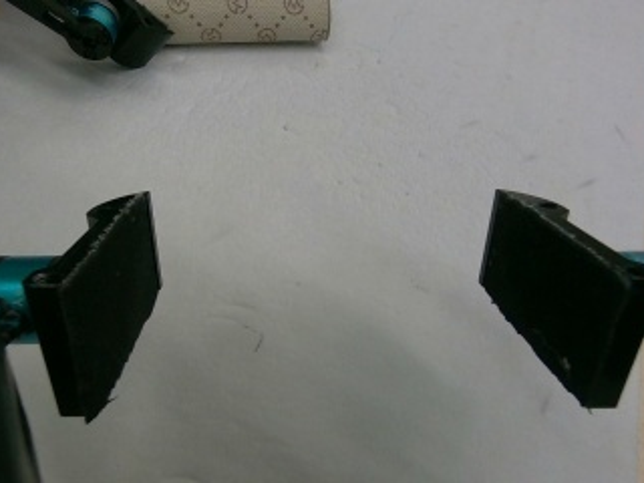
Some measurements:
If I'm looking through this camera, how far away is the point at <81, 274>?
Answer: 6.8 cm
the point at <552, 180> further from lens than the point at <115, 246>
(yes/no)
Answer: yes
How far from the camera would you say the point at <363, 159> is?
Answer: 16.4 cm
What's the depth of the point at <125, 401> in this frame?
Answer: 10.4 cm
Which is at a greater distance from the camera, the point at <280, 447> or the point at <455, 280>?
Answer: the point at <455, 280>
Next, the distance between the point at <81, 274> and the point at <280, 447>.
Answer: 6.4 cm
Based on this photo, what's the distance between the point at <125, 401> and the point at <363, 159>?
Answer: 11.2 cm
